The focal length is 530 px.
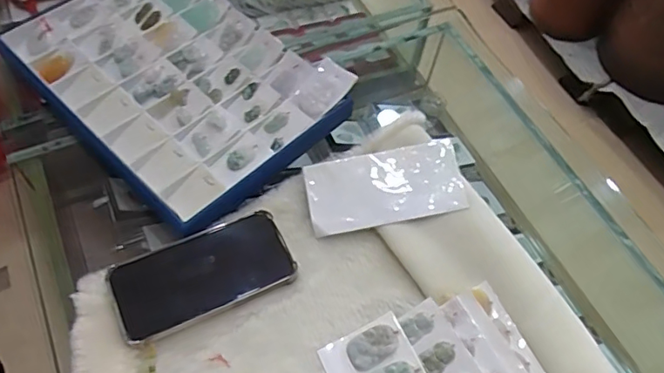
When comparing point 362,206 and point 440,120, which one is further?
point 440,120

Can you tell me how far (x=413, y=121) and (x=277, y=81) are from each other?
0.539 ft

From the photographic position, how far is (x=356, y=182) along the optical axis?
0.551 metres

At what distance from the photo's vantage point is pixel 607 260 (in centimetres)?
69.0

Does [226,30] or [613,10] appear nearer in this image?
[226,30]

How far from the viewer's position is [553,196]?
73.0 centimetres

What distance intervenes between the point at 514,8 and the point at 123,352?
1.975 m

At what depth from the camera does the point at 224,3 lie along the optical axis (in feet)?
2.204

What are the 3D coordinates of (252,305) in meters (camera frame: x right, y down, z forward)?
(-0.073, 0.110, 0.490)

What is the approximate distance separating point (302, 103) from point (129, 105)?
19.2 centimetres

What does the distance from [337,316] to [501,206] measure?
329 mm

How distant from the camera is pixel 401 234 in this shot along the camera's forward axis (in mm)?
536

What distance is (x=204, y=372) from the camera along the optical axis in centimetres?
46.2

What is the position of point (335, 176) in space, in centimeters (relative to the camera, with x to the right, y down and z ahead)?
(0.4, -1.0, 55.7)

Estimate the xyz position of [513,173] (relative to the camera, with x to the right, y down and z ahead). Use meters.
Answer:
(0.257, -0.018, 0.753)

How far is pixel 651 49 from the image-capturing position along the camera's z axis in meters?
1.634

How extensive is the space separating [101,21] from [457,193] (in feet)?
1.524

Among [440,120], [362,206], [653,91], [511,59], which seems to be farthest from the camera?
[511,59]

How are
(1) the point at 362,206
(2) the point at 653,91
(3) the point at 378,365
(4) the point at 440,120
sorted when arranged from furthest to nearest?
(2) the point at 653,91, (4) the point at 440,120, (1) the point at 362,206, (3) the point at 378,365

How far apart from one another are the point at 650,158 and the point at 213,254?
65.55 inches

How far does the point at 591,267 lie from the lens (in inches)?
27.63

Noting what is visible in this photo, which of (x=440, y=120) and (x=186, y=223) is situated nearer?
(x=186, y=223)

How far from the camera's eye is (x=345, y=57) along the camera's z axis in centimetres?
70.9
